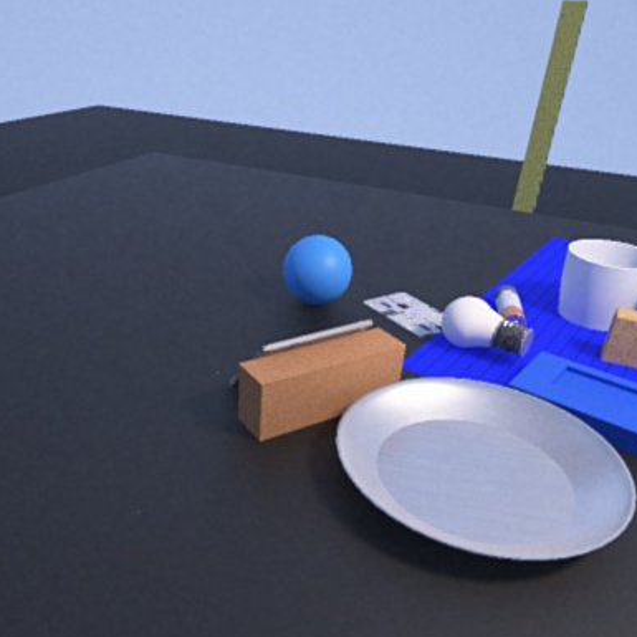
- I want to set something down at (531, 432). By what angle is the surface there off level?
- ~27 deg.
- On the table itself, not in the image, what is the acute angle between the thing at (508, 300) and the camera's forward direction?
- ~6 deg.
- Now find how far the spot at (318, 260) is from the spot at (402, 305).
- ~107 millimeters.
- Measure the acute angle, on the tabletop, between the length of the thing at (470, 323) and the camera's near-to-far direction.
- ~54 deg.
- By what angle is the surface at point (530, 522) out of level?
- ~0 deg.
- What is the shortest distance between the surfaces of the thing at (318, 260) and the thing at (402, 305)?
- ~26 millimeters.
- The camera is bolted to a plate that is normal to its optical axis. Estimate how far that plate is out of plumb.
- ~26 deg.
